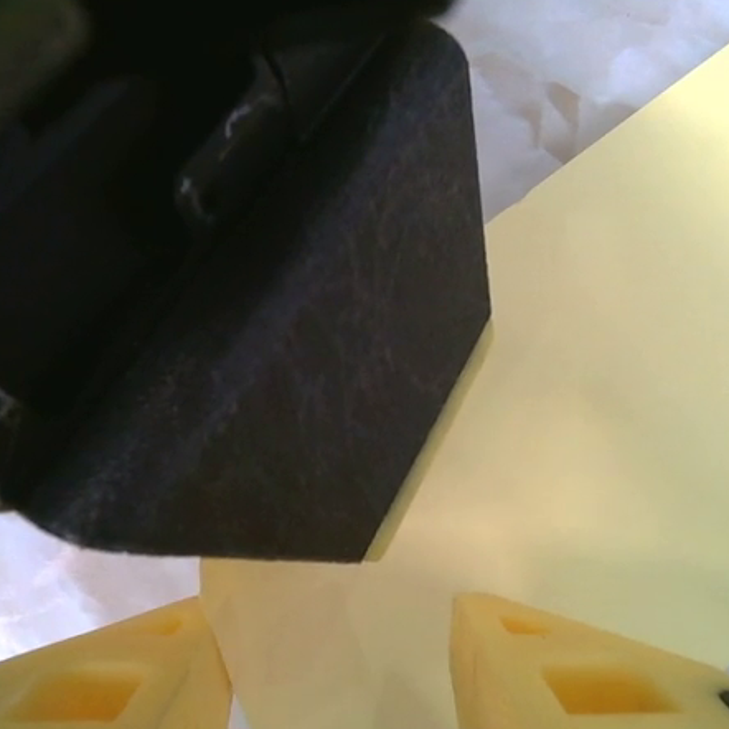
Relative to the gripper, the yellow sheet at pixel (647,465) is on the right.
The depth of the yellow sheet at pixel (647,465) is 14.2cm.
